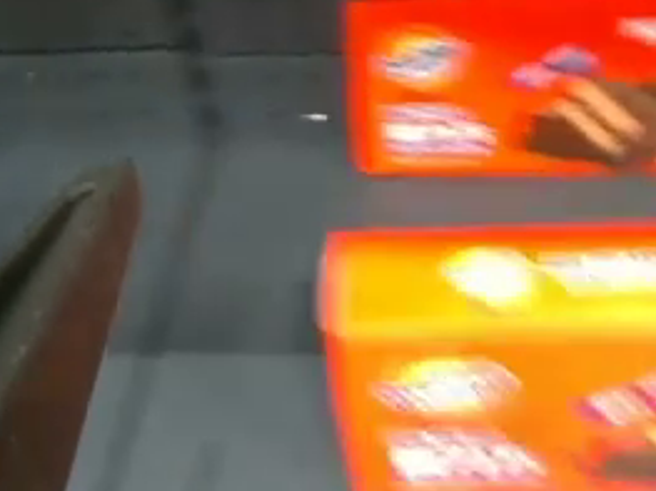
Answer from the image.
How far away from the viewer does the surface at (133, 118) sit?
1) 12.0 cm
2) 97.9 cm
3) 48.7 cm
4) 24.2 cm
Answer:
3
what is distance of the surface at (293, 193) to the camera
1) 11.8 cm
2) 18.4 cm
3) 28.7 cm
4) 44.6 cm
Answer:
4
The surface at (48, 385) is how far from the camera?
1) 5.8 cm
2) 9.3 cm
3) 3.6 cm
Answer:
2
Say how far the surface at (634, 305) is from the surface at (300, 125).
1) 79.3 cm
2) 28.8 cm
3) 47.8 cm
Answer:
2
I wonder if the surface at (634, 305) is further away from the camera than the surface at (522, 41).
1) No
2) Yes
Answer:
1
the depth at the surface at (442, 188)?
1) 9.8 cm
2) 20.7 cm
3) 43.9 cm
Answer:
3
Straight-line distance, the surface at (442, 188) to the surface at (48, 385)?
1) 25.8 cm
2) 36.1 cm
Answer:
2
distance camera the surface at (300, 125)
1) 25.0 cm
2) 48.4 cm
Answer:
2
